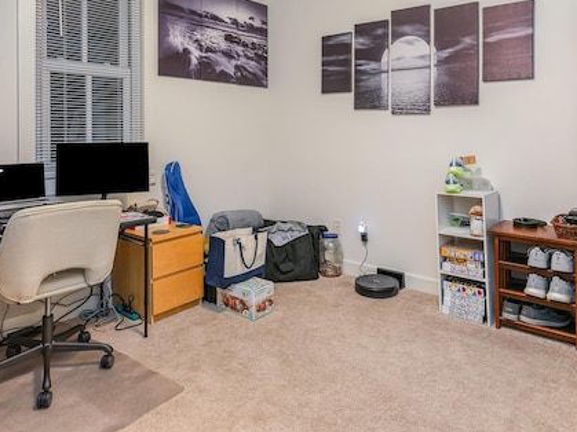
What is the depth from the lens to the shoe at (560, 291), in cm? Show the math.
Edge pixels: (547, 292), (574, 292)
Real span parallel to the image plane ≈ 15.8 cm
Span in pixels = 574 − 547 = 27 px
Focal length ≈ 450 px
Depth = focal length × real span ÷ span in pixels = 450 × 15.8 ÷ 27 = 263.3 cm
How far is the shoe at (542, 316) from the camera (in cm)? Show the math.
Edge pixels: (520, 312), (571, 321)
Real span parallel to the image plane ≈ 31.5 cm
Span in pixels = √((571 − 520)² + (321 − 312)²) = 52 px
Depth = focal length × real span ÷ span in pixels = 450 × 31.5 ÷ 52 = 272.6 cm
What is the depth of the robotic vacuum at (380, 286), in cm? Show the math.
Edge pixels: (354, 285), (400, 285)
Real span parallel to the image plane ≈ 34.1 cm
Span in pixels = 400 − 354 = 46 px
Depth = focal length × real span ÷ span in pixels = 450 × 34.1 ÷ 46 = 333.6 cm
